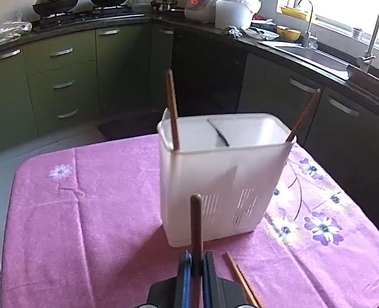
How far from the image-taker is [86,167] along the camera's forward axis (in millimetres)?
454

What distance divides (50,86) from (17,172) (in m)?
1.316

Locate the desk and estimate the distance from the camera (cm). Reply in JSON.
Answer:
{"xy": [75, 240], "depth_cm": 32.9}

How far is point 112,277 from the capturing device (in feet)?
0.950

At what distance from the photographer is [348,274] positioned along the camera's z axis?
0.310 m

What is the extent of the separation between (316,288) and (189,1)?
5.527ft

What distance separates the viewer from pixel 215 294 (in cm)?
8.4

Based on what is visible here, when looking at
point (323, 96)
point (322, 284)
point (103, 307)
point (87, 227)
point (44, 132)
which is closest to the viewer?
point (103, 307)

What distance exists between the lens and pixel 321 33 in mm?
1311

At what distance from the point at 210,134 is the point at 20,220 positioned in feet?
1.011

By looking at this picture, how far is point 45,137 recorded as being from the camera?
1690 millimetres

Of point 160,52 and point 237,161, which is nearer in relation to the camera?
point 237,161

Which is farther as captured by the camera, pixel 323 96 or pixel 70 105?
pixel 70 105

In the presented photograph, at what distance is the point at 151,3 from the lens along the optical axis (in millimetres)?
1880

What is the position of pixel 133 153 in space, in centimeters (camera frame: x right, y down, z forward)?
(-10.5, -0.3, 49.7)

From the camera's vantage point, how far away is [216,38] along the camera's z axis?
125.2 centimetres

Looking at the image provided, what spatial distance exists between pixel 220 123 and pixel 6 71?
1553 mm

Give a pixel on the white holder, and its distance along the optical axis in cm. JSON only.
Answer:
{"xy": [220, 187], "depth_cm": 28.3}

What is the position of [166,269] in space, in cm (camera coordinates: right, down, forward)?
(-2.9, 14.0, 30.6)
